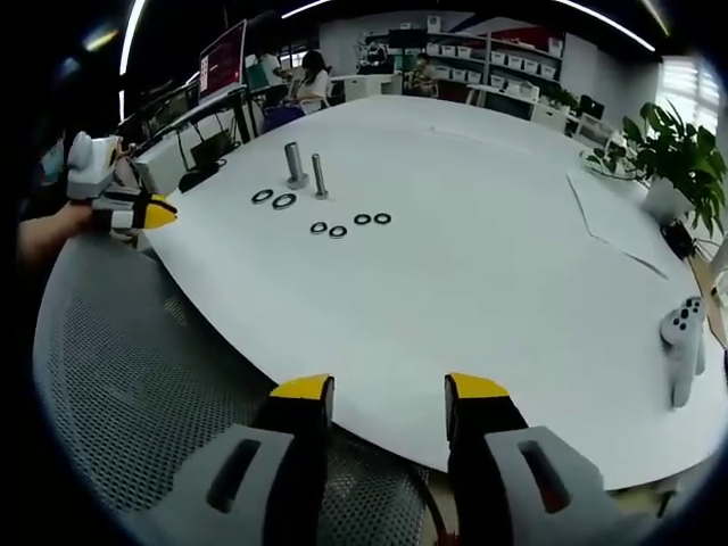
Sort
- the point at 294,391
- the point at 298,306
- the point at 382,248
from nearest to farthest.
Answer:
the point at 294,391, the point at 298,306, the point at 382,248

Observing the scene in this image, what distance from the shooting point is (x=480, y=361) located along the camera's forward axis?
156mm

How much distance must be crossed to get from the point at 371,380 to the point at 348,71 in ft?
17.47

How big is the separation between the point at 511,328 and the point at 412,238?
13.0 cm

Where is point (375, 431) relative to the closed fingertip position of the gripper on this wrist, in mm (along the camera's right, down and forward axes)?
(-12, 47, 1)

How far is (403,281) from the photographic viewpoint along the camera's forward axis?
0.21m

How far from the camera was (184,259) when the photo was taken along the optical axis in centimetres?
24.3

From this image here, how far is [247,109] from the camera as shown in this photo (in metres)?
1.45

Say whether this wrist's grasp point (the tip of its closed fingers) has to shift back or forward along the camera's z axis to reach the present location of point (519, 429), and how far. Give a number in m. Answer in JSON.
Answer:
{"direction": "back", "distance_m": 0.072}

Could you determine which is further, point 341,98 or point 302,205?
point 341,98

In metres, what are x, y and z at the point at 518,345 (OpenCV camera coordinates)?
(0.111, 0.058, 0.160)

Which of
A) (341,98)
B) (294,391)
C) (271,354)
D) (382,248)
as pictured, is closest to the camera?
(294,391)

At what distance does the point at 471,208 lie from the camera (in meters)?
0.27

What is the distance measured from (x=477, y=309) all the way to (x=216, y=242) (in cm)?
30.5

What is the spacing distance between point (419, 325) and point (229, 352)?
0.535 feet

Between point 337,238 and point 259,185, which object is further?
point 259,185

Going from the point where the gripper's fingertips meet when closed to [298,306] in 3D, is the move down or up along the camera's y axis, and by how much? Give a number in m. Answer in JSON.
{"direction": "up", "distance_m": 0.026}

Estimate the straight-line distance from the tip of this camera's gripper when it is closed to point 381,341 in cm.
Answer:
4.4

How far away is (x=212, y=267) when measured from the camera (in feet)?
0.75

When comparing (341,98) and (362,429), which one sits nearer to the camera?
(362,429)

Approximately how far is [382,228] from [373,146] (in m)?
0.26

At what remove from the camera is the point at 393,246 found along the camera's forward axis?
23.4 cm

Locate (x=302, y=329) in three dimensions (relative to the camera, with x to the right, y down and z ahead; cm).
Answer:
(-5.9, 4.5, 17.9)

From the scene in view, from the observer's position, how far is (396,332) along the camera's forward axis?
0.574 ft

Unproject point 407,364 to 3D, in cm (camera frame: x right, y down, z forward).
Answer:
(2.1, 6.5, 15.9)

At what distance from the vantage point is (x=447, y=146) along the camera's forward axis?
420 millimetres

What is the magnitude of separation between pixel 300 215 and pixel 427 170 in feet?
0.67
